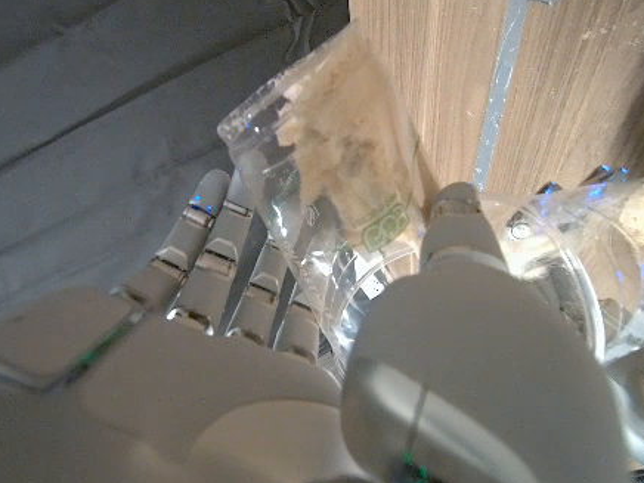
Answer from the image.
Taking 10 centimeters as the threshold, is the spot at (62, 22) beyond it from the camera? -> Yes.
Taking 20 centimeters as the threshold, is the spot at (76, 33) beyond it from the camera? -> Yes.
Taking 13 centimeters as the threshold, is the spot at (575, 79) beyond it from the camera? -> Yes.
